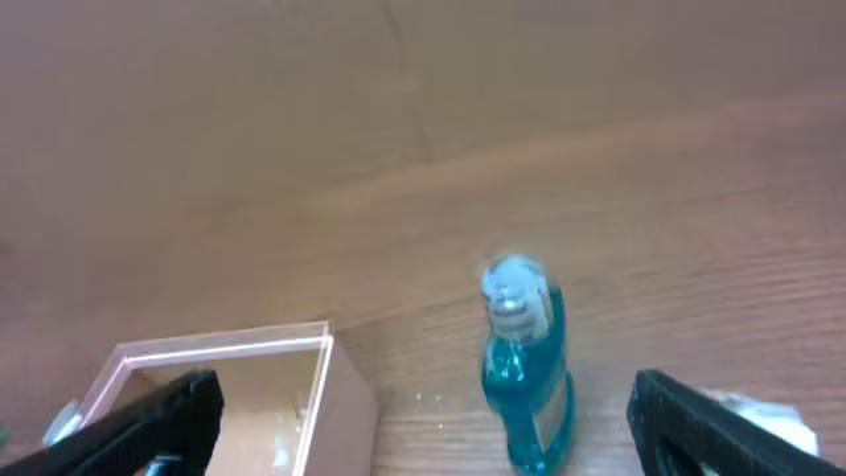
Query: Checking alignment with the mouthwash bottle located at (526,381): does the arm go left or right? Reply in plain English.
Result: Measured against the claw, the mouthwash bottle located at (526,381) lies right.
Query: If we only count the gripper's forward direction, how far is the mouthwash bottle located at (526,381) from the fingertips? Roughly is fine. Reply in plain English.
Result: Looking down the gripper's axis, the fingertips are behind the mouthwash bottle located at (526,381) by 0.09 m.
